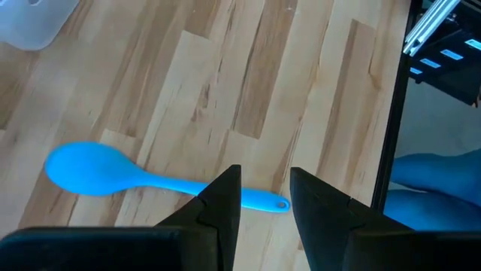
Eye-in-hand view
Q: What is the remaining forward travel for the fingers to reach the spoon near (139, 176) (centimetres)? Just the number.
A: 14.1
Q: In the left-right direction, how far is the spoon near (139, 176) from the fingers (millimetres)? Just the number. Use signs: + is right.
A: -124
